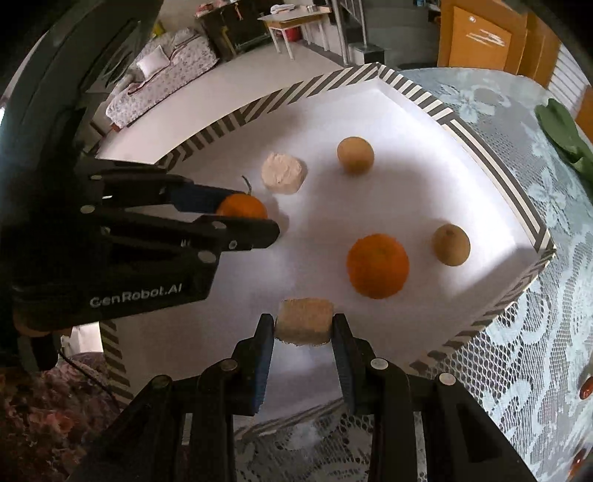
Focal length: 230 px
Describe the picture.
Black grippers reach over a white surface with a striped border, holding a beige chunk and an orange fruit, with another chunk, another orange fruit and brown balls nearby on a lace-covered table.
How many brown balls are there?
There are two brown balls.
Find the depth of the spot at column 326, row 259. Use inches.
That's 5.7 inches.
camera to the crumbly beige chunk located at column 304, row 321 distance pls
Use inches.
Approximately 4.5 inches.
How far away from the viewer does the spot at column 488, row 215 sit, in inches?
4.9 inches from the camera.
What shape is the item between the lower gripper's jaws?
It is roughly a rectangular block.
